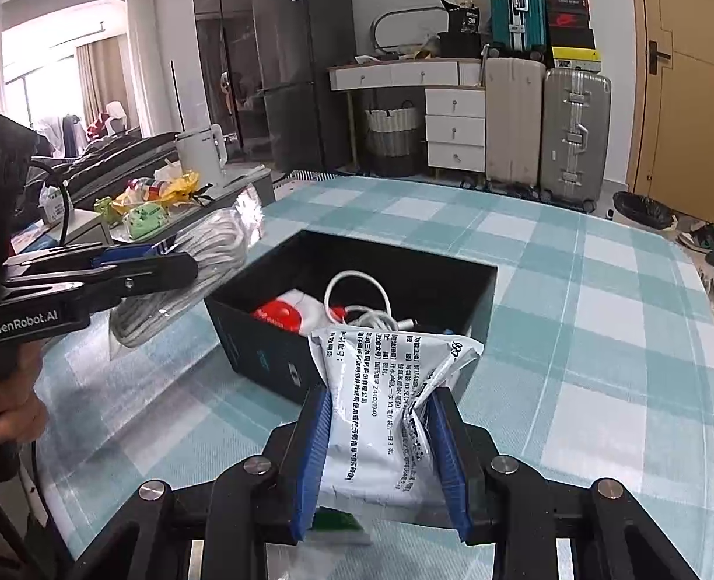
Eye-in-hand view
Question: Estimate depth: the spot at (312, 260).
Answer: I'd say 334 mm.

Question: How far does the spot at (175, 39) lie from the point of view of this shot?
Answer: I'd estimate 2426 mm.

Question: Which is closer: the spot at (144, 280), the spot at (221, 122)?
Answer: I'd say the spot at (144, 280).

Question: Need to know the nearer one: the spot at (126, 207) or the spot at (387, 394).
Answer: The closer one is the spot at (387, 394).

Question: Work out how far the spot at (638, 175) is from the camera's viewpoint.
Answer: Its depth is about 1641 mm.

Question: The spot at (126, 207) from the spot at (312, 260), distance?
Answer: Straight line: 990 mm.

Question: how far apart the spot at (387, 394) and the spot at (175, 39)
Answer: I get 3750 mm.

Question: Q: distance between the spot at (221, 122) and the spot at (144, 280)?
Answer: My estimate is 3331 mm.

